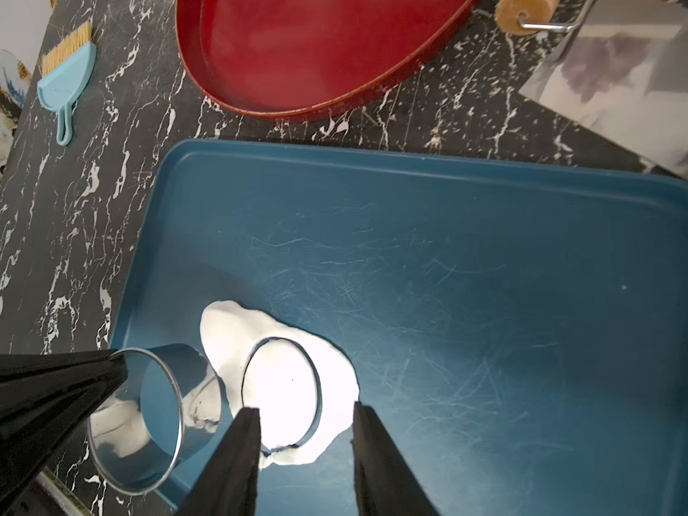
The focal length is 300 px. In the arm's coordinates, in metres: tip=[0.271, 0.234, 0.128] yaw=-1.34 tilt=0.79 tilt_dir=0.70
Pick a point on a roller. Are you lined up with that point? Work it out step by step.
Roller: at (532, 1)
Where the gripper would land if lowered vertically: (378, 372)
Offset right in the picture ≈ 0.100 m
Offset up in the picture ≈ 0.192 m
Picture right, in the arm's axes = (cos(yaw), sin(yaw)) = (cos(-1.34), sin(-1.34)) = (0.229, -0.973)
Picture up, in the arm's axes = (-sin(yaw), cos(yaw)) = (0.973, 0.229)
Move = offset right × picture right + offset up × picture up = 0.100 × (0.229, -0.973) + 0.192 × (0.973, 0.229) = (0.210, -0.053) m
Target = tip + move = (0.271, 0.234) + (0.210, -0.053) = (0.481, 0.181) m
Distance to move = √(0.210² + (-0.053)²) = 0.217 m
Lined up (within 0.02 m)? 0.217 ≥ 0.02, so no
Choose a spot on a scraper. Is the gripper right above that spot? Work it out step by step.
Scraper: at (656, 75)
Where the gripper would land if lowered vertically: (378, 372)
Offset right in the picture ≈ 0.153 m
Offset up in the picture ≈ 0.149 m
Picture right, in the arm's axes = (cos(yaw), sin(yaw)) = (cos(-1.34), sin(-1.34)) = (0.229, -0.973)
Picture up, in the arm's axes = (-sin(yaw), cos(yaw)) = (0.973, 0.229)
Move = offset right × picture right + offset up × picture up = 0.153 × (0.229, -0.973) + 0.149 × (0.973, 0.229) = (0.180, -0.115) m
Target = tip + move = (0.271, 0.234) + (0.180, -0.115) = (0.451, 0.119) m
Distance to move = √(0.180² + (-0.115)²) = 0.214 m
Lined up (within 0.02 m)? 0.214 ≥ 0.02, so no
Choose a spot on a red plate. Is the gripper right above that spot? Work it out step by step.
Red plate: at (309, 43)
Where the gripper would land if lowered vertically: (378, 372)
Offset right in the picture ≈ -0.048 m
Offset up in the picture ≈ 0.246 m
Picture right, in the arm's axes = (cos(yaw), sin(yaw)) = (cos(-1.34), sin(-1.34)) = (0.229, -0.973)
Picture up, in the arm's axes = (-sin(yaw), cos(yaw)) = (0.973, 0.229)
Move = offset right × picture right + offset up × picture up = -0.048 × (0.229, -0.973) + 0.246 × (0.973, 0.229) = (0.228, 0.103) m
Target = tip + move = (0.271, 0.234) + (0.228, 0.103) = (0.499, 0.337) m
Distance to move = √(0.228² + 0.103²) = 0.250 m
Lined up (within 0.02 m)? 0.250 ≥ 0.02, so no
